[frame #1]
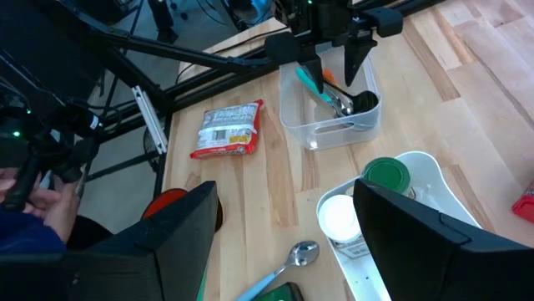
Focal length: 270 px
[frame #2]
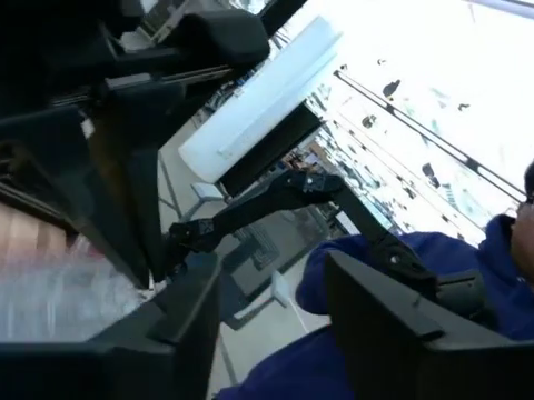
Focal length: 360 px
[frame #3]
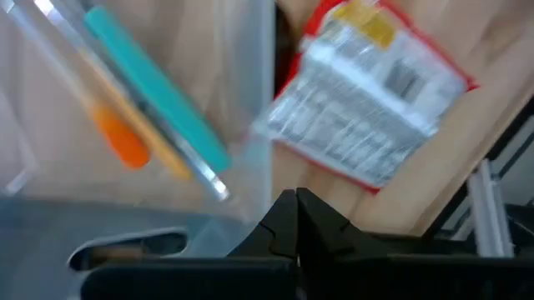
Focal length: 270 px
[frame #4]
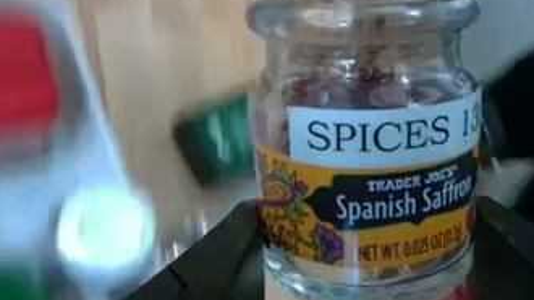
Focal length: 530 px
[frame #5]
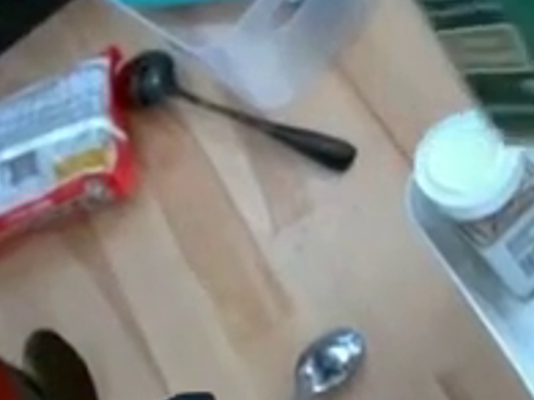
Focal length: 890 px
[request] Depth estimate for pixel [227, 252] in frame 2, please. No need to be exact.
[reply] 206cm or so.
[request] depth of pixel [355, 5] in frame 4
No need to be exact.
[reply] About 7cm from the camera.
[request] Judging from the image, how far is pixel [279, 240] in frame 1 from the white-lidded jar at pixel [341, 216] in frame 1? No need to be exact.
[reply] It comes to 16cm.
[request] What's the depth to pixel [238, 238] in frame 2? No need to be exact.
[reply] Around 208cm.
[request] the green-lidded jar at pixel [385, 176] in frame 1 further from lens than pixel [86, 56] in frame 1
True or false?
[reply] false
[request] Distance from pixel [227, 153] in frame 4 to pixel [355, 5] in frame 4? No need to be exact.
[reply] ~32cm
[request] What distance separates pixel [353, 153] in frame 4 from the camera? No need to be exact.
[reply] It's about 8cm away.
